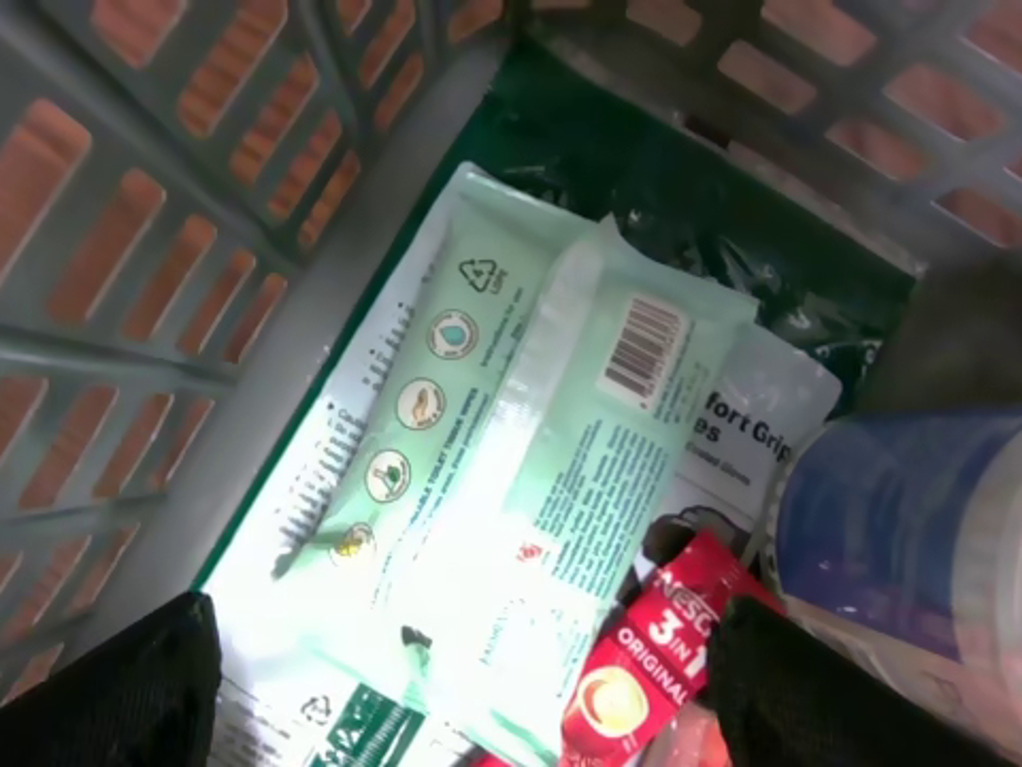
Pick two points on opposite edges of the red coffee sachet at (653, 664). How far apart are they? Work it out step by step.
True size ≈ 2.8 cm
Endpoints: (608, 625), (691, 697)
Size in pixels = sqrt((691 - 608)^2 + (697 - 625)^2) = 110 px
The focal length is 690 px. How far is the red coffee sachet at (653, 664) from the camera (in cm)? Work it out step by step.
Distance = focal length * true size / size in pixels = 690 * 2.8 / 110 = 17.6 cm
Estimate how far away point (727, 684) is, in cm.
9.1
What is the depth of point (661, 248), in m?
0.201
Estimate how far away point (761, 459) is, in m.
0.196
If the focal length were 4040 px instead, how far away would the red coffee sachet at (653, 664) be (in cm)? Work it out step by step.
Distance = focal length * true size / size in pixels = 4040 * 2.8 / 110 = 102.8 cm
